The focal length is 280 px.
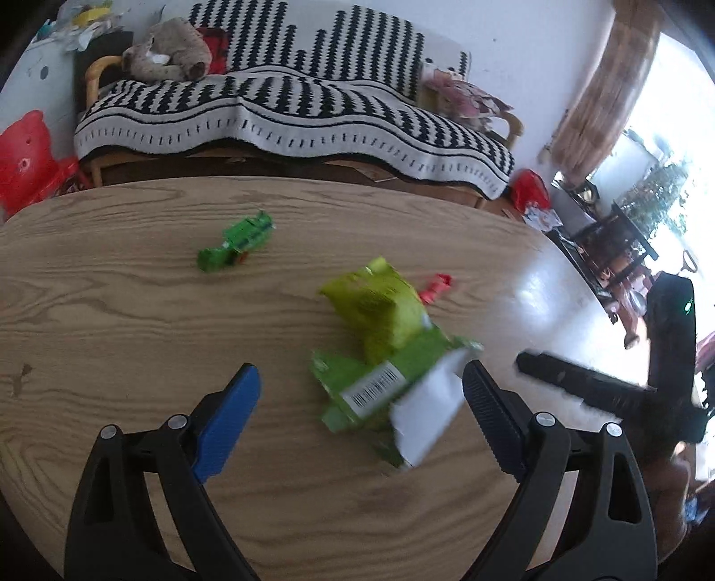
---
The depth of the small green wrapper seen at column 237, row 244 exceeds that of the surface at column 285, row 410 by 43 mm.
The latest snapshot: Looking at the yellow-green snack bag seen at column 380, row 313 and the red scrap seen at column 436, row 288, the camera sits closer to the yellow-green snack bag.
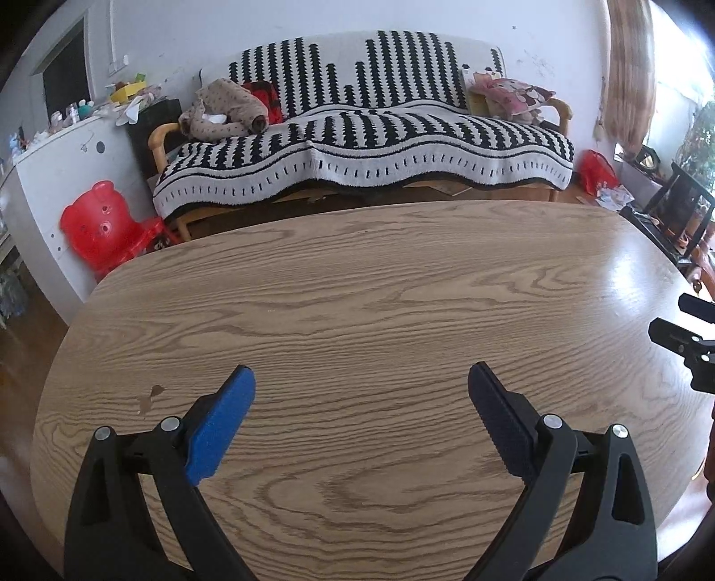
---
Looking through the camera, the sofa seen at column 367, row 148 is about 777 mm away.
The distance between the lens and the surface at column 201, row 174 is 760 mm.
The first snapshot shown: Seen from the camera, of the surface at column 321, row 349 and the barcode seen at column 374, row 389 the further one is the surface at column 321, row 349.
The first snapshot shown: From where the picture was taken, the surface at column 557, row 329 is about 313 mm away.
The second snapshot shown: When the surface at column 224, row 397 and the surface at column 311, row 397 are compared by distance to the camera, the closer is the surface at column 224, row 397.
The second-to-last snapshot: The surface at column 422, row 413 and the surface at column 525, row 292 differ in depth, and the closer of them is the surface at column 422, row 413.
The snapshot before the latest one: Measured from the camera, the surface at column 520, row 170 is 1900 mm away.
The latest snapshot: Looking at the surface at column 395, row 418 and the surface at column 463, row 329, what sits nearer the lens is the surface at column 395, row 418.
